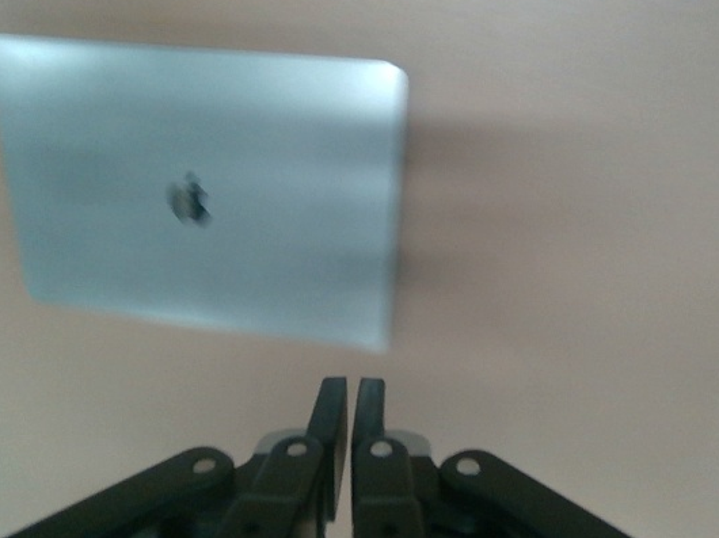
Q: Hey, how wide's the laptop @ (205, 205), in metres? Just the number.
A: 0.215
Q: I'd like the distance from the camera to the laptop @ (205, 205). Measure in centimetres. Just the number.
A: 39.0
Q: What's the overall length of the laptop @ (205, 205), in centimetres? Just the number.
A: 30.7
